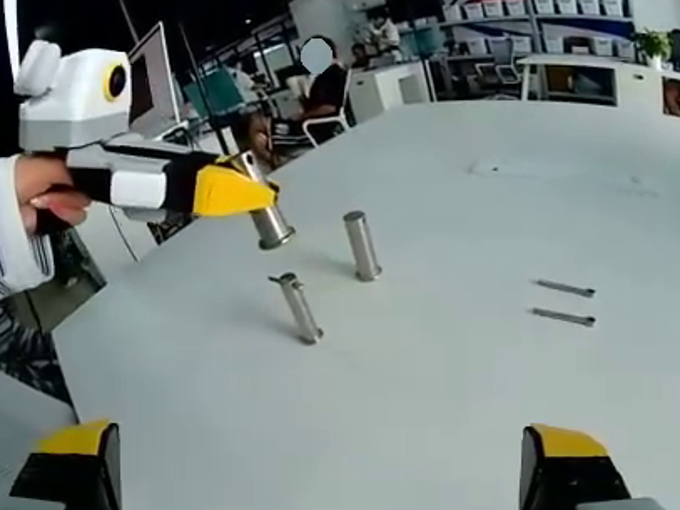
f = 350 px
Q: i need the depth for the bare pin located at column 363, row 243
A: The camera is separated from the bare pin located at column 363, row 243 by 12.5 inches.
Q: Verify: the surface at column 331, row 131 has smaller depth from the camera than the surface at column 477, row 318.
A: No.
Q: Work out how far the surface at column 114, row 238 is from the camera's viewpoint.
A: The surface at column 114, row 238 has a depth from the camera of 68.2 inches.
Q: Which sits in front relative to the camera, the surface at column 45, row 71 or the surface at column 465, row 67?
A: Between the surface at column 45, row 71 and the surface at column 465, row 67, the one closer to the camera is the surface at column 45, row 71.
